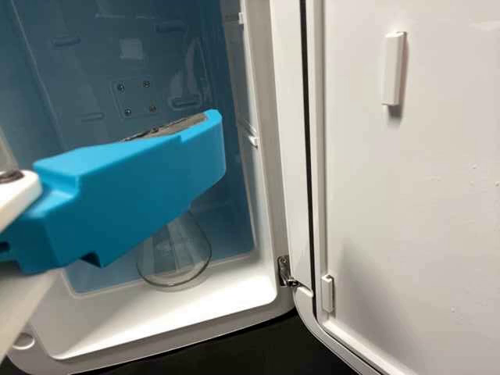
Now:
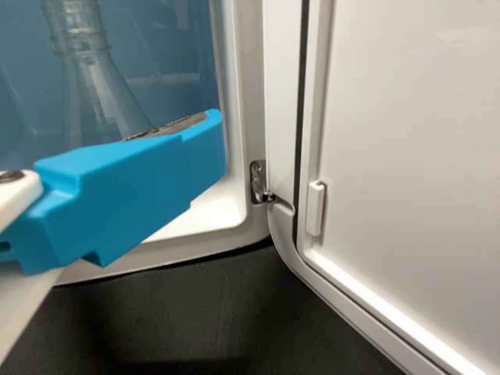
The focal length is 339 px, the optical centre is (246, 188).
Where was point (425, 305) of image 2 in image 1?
[407, 361]
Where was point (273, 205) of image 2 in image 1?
[297, 288]
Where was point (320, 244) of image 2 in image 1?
[334, 317]
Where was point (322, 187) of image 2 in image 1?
[330, 279]
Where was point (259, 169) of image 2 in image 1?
[284, 261]
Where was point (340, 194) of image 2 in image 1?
[343, 285]
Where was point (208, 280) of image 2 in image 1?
[252, 347]
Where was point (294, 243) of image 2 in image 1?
[315, 316]
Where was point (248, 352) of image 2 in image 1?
out of view
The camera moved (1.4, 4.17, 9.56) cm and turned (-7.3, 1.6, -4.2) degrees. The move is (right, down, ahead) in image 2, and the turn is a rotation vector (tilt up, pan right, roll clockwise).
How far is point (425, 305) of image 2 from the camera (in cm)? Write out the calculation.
Same point in image 1: (407, 361)
Lens distortion: small
Corrected for the turn = (407, 361) rotated by (7.3, -1.6, 4.2) degrees = (376, 318)
Parallax in x = 376 - 425 = -49 px
Pixels from centre = 376 - 246 = 130 px
Depth = (focal length * move right - pixels from centre * move ahead) / parallax = (339 * 1.4 - 130 * 9.56) / (-49) = (474.6 - 1242.8) / (-49) = -768.2 / (-49) = 15.7 cm
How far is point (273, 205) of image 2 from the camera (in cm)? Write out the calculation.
Same point in image 1: (297, 288)
Lens distortion: small
Corrected for the turn = (297, 288) rotated by (7.3, -1.6, 4.2) degrees = (280, 245)
Parallax in y = 245 - 205 = 40 px
Pixels from centre = 245 - 188 = 57 px
Depth = (focal length * move down - pixels from centre * move ahead) / parallax = (339 * 4.17 - 57 * 9.56) / 40 = (1413.63 - 544.92) / 40 = 868.71 / 40 = 21.7 cm
